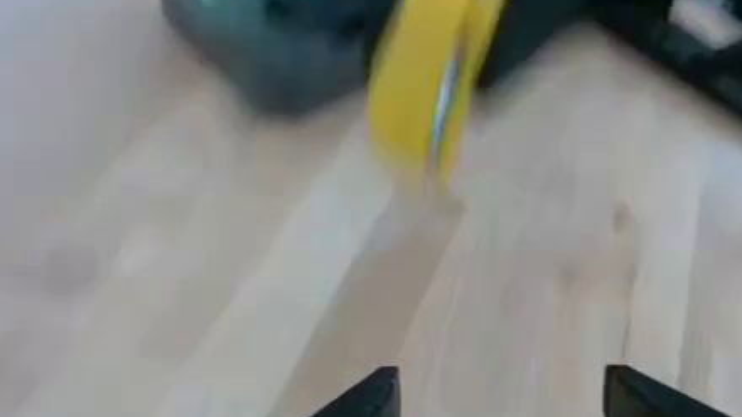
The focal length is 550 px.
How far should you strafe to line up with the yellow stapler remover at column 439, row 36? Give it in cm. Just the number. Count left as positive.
1.2

